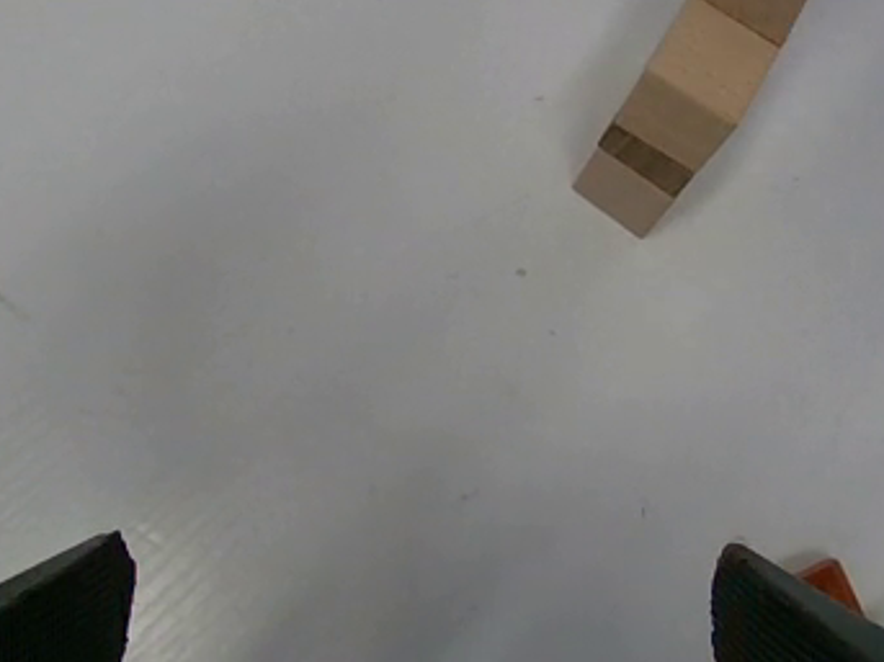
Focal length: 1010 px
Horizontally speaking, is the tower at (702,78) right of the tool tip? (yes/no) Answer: yes
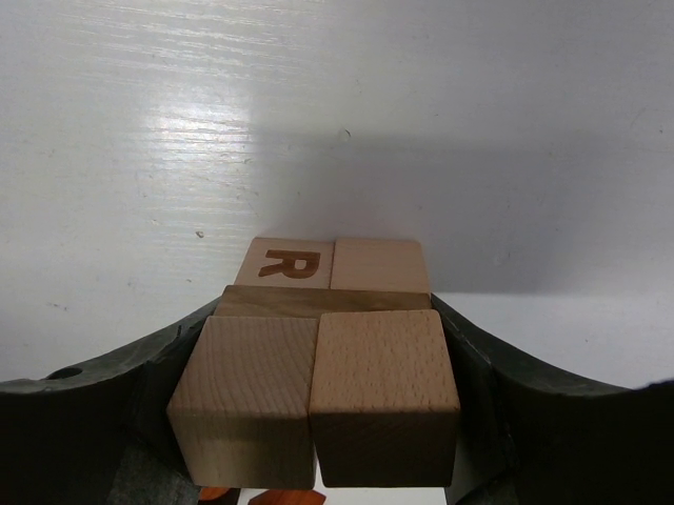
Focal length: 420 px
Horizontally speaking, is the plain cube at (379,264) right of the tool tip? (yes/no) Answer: yes
